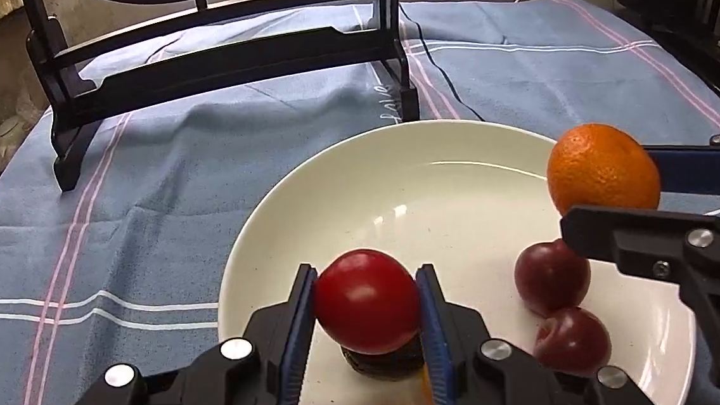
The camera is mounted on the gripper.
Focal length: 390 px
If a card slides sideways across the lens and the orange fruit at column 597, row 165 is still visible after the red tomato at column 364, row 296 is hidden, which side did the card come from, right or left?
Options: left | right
left
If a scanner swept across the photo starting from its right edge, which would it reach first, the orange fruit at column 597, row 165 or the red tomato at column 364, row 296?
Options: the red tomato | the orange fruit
the orange fruit
